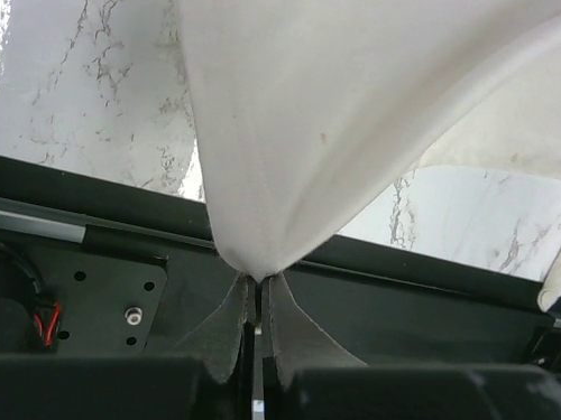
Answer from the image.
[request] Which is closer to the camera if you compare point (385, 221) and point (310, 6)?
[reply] Point (310, 6)
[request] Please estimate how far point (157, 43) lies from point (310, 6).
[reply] 87mm
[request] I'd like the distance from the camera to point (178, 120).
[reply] 245mm
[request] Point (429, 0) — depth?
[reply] 271mm
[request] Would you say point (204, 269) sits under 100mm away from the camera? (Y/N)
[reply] N
